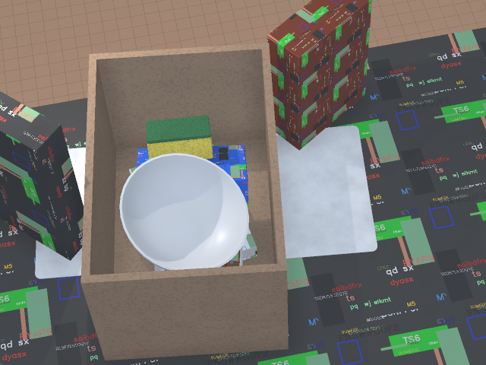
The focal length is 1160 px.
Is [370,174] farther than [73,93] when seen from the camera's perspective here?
No

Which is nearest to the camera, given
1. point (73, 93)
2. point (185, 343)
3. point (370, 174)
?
point (185, 343)

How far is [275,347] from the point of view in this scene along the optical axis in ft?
5.369

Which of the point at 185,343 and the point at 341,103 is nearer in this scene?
the point at 185,343

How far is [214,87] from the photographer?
1738 millimetres

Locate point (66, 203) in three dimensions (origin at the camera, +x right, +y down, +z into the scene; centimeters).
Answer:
(-25.0, 3.0, 164.6)

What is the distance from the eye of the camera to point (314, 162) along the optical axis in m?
1.824

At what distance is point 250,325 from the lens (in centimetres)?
157.8

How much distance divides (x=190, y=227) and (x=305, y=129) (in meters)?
0.320

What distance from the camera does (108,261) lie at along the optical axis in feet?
5.482

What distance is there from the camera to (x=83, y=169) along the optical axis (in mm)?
1834

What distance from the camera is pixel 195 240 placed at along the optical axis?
1.572m

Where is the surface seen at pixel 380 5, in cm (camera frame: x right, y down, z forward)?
(36.9, -47.5, 312.5)

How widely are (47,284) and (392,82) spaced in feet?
2.134

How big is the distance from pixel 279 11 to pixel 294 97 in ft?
4.687

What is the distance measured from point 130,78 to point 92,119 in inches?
5.06

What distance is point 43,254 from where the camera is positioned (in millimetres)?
1748
